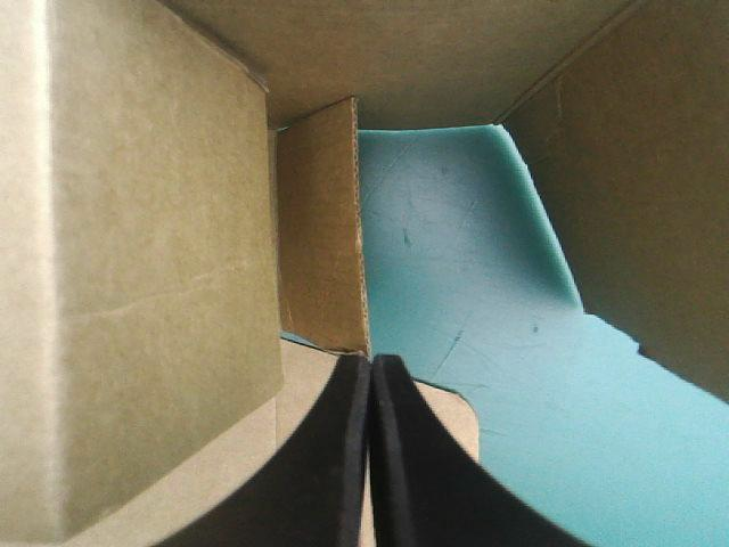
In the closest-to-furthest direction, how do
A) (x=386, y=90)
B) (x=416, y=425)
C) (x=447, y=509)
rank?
(x=447, y=509) → (x=416, y=425) → (x=386, y=90)

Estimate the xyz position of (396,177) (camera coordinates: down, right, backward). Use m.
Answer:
(-0.033, 0.016, -0.265)

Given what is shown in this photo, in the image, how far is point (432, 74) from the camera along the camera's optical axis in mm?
191

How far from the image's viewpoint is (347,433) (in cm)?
8.6

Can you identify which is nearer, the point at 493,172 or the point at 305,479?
the point at 305,479

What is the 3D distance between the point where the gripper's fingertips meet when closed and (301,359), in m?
0.136

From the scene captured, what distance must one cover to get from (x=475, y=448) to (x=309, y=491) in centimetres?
21.6

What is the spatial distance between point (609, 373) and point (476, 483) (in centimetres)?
22.1

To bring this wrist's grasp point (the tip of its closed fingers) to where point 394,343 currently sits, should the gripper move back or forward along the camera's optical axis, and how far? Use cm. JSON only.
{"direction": "forward", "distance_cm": 14.7}

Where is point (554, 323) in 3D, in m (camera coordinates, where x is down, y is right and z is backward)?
(0.036, 0.090, -0.267)

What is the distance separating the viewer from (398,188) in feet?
0.872

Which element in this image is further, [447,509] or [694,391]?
[694,391]

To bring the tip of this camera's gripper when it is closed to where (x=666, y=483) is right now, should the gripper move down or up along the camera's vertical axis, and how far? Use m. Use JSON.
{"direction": "down", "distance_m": 0.080}

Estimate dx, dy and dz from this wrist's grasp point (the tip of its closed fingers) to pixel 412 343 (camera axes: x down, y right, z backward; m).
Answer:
(0.014, 0.022, -0.146)

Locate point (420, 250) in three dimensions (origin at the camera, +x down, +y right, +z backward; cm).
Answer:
(0.1, 2.7, -26.7)

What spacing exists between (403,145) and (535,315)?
10.2 centimetres

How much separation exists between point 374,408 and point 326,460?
0.021m

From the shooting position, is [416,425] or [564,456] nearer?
[416,425]

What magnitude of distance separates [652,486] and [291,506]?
0.865 feet

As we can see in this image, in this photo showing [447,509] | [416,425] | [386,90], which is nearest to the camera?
[447,509]

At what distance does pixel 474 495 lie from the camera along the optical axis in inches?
2.78

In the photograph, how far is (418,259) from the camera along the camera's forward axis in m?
0.267

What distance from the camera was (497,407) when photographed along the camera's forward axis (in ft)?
0.884

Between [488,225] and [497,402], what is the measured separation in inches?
3.34

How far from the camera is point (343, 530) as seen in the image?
2.42 inches

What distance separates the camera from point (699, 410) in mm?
268

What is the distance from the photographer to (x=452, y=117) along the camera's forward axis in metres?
0.248
